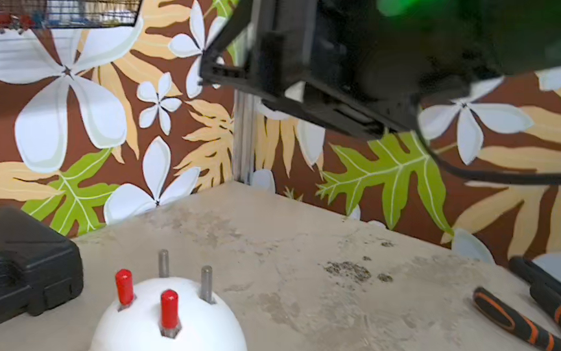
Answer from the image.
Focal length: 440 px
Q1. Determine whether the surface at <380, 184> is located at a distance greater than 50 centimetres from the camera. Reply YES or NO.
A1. YES

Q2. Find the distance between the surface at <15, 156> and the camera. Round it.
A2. 55 centimetres

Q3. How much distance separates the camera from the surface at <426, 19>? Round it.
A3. 20 centimetres

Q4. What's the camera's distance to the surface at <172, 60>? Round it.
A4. 76 centimetres

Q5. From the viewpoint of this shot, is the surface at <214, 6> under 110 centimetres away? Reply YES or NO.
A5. YES

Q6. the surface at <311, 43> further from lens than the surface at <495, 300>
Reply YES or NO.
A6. NO

